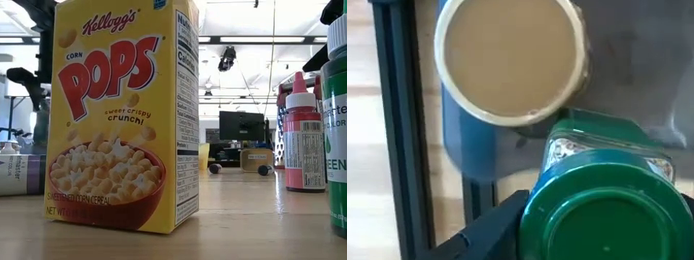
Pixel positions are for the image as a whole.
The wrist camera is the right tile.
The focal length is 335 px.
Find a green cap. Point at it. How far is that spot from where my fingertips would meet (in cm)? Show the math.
Where the fingertips would meet: at (599, 207), depth ≈ 11.0 cm
Green cap: at (607, 237), depth ≈ 8.0 cm
Forward = object depth - fingertip depth = 8.0 - 11.0 = -3.0 cm
Right of the fingertips ≈ -0.1 cm
Down from the fingertips ≈ 0.2 cm
Total distance = √(forward² + right² + down²) = √((-3.0)² + (-0.1)² + 0.2²) = 3.0 cm
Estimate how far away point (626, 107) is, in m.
0.244
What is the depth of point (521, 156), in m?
0.258
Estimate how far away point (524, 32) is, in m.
0.129
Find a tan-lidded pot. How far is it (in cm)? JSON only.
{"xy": [510, 47], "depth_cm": 13.1}
